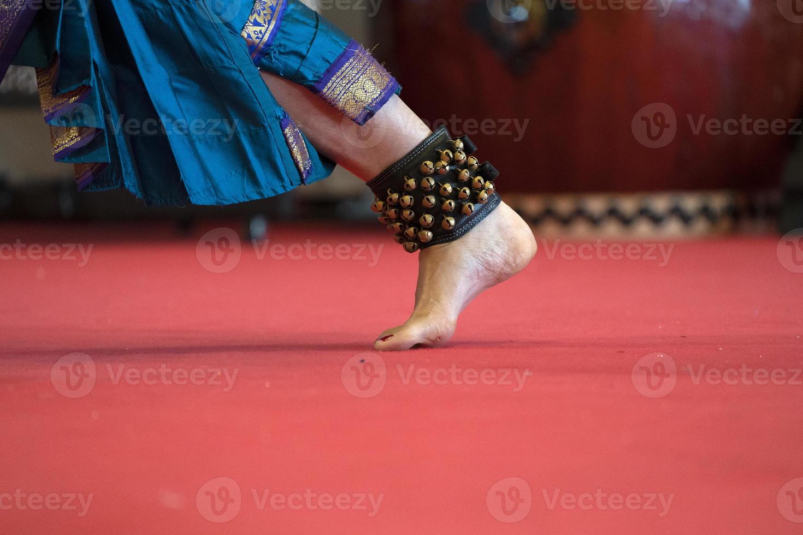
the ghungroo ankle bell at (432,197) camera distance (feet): 4.6
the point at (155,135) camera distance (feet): 4.5
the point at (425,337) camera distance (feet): 4.6
